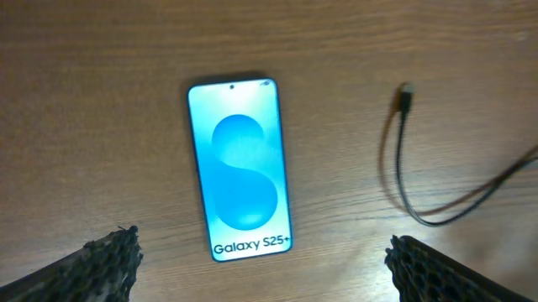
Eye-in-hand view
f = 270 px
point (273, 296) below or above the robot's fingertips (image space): below
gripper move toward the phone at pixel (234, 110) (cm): 2.9 to the left, 0.3 up, 14.8 forward
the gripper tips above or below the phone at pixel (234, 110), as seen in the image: below
